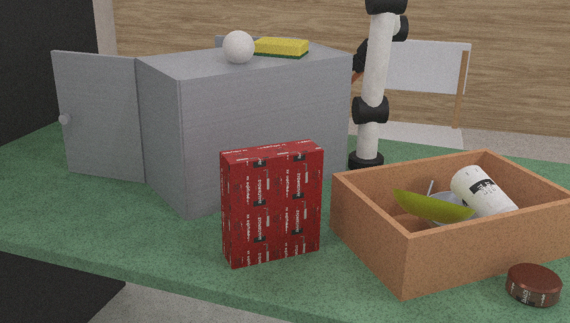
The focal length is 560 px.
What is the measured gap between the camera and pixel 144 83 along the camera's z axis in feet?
3.856

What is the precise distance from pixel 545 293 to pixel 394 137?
1591 mm

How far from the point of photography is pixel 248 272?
0.982m

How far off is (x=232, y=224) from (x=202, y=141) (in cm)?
22.0

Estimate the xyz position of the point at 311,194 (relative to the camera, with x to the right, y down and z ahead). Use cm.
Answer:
(4.8, 5.8, 99.5)

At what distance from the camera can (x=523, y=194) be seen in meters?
1.122

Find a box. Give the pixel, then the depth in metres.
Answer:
(271, 201), 0.967 metres

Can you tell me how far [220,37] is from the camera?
142.2 centimetres

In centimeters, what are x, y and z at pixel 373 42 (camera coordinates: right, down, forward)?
(19.6, -26.4, 123.1)

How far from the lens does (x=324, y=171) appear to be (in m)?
1.322

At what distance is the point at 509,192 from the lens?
3.799 feet

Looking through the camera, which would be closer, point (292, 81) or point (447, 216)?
point (447, 216)

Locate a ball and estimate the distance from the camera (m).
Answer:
(238, 46), 1.113 m

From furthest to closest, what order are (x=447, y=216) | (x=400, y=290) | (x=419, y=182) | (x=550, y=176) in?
1. (x=550, y=176)
2. (x=419, y=182)
3. (x=447, y=216)
4. (x=400, y=290)

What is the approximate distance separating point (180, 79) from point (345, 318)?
0.520 meters

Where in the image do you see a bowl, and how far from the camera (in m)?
[431, 207], 0.965 m

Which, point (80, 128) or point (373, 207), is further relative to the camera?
point (80, 128)

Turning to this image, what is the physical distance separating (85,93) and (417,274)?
82.1 centimetres

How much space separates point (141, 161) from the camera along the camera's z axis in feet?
4.186

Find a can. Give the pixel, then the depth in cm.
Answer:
[534, 284], 90.5 cm

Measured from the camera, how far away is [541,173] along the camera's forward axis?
1.392 m
